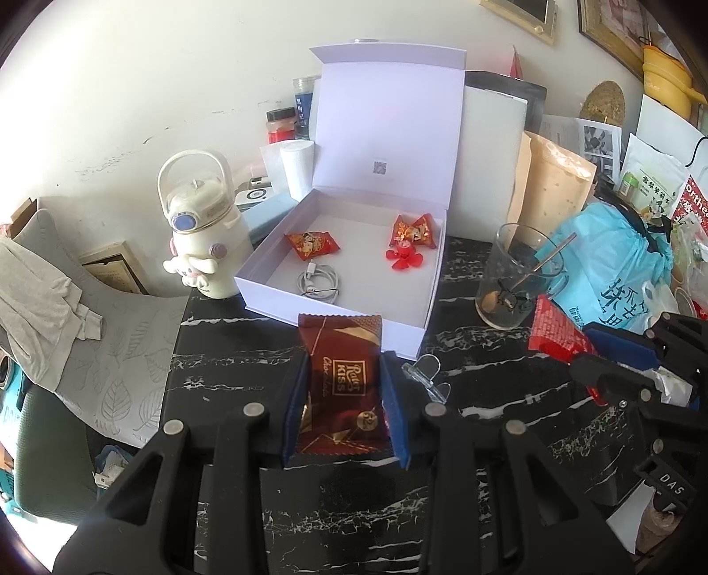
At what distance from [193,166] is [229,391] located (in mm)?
548

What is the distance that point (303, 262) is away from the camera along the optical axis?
38.9 centimetres

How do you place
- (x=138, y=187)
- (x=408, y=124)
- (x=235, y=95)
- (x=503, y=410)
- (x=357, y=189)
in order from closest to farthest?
(x=503, y=410) → (x=408, y=124) → (x=357, y=189) → (x=235, y=95) → (x=138, y=187)

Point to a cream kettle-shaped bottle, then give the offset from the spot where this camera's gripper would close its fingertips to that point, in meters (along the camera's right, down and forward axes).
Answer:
(202, 235), offset (-0.157, -0.089, 0.136)

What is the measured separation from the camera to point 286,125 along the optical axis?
0.460 meters

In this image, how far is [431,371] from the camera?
10.33 inches

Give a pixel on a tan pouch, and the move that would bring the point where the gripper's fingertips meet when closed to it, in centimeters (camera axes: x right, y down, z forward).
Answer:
[553, 186], offset (30.7, -17.8, 16.2)

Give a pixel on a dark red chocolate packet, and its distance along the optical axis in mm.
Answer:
(343, 376), 107 mm

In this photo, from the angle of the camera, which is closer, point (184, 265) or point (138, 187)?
point (184, 265)

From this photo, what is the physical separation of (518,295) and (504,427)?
226 millimetres

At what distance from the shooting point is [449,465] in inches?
1.96

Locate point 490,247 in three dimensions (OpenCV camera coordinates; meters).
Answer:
(0.240, -0.061, 0.401)

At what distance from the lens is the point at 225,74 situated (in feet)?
1.315

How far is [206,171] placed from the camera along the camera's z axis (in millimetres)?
559

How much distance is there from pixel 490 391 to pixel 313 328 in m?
0.232

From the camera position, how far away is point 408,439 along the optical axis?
0.209ft

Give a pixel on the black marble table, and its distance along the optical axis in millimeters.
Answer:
(230,354), 293 millimeters

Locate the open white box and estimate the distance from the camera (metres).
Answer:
(369, 269), 0.372 metres

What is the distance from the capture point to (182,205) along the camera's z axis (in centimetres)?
24.0

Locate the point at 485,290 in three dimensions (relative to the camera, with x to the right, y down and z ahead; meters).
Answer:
(0.163, 0.008, 0.286)

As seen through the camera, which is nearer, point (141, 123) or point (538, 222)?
point (538, 222)

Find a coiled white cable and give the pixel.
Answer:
[319, 283]

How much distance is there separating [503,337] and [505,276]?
3.69 inches
